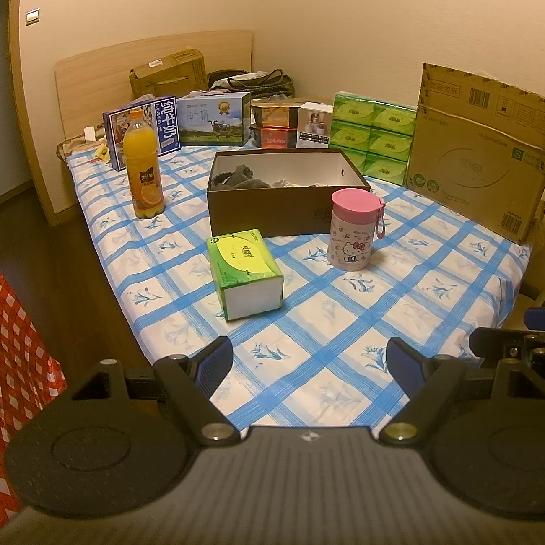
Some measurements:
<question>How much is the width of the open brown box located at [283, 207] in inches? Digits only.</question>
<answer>12.6</answer>
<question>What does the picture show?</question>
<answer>A black two-fingered gripper faces a surface covered in a blue and white checked cloth, holding a green and white pack, a pink cup, a bottle of orange drink and various boxes.</answer>
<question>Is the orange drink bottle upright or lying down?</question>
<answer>Upright</answer>
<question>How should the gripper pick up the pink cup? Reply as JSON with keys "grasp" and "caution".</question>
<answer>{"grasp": "close the jaws around the sides of the body, below the lid", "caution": "keep it upright in case it holds liquid, and don't lift it by the strap"}</answer>
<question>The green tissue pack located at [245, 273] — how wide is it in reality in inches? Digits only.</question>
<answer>4.0</answer>
